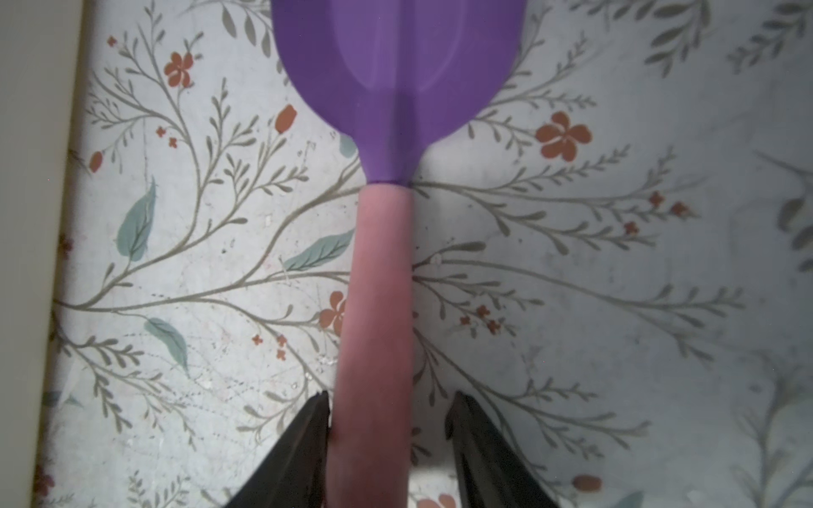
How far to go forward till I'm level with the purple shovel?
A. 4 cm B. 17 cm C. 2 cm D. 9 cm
A
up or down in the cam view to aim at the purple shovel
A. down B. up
B
